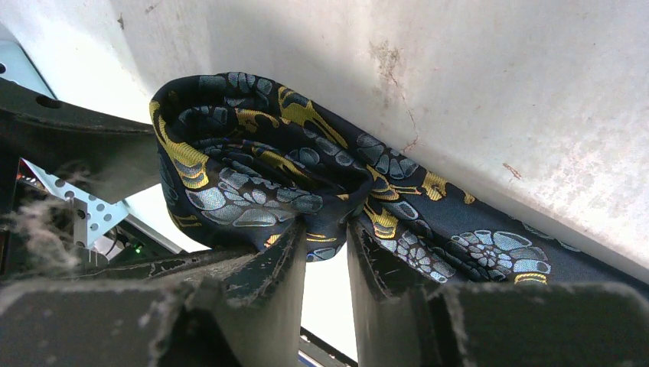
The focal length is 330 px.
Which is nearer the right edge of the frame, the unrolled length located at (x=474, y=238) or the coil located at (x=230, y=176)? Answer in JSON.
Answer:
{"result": "the unrolled length"}
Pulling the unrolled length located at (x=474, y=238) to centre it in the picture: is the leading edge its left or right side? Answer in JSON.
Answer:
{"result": "left"}
